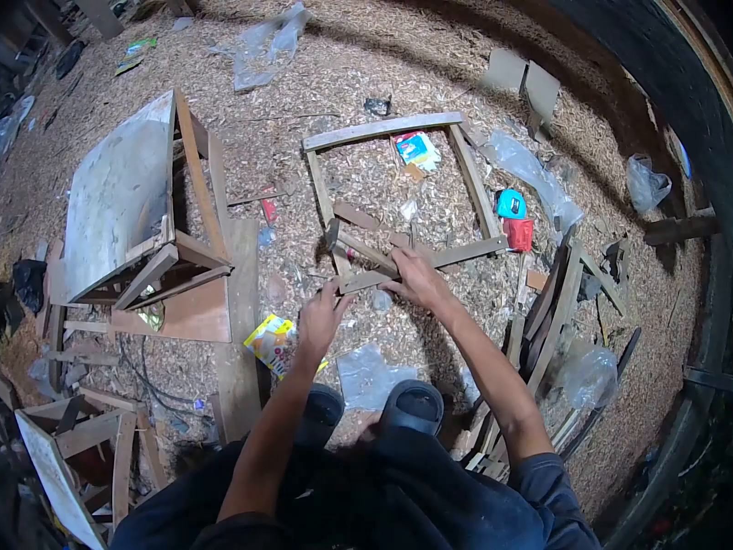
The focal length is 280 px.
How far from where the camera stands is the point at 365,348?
54.3cm

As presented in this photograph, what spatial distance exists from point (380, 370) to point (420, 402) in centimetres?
10.4

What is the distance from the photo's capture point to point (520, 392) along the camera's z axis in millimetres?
326

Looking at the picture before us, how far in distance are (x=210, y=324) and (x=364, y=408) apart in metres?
0.353

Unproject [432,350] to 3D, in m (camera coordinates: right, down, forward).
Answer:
(0.140, 0.158, 0.569)

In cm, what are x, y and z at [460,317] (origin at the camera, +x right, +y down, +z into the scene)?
(14.9, 6.7, 42.7)

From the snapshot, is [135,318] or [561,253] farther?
[561,253]

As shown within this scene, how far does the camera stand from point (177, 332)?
0.484m

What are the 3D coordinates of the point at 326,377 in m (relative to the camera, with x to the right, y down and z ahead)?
(-0.081, 0.208, 0.544)

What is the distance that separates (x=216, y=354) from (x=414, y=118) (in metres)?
0.644

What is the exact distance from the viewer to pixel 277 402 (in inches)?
13.63

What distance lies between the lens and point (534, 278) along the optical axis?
581 mm

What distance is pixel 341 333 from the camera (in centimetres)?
55.9

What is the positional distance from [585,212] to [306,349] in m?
0.804

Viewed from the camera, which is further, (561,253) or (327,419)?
(561,253)

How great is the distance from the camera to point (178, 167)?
54.4cm

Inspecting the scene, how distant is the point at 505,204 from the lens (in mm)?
563

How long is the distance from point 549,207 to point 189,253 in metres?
0.773

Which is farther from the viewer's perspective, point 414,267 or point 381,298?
point 381,298

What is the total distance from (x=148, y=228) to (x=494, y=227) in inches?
24.32

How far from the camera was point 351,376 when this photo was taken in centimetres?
53.6
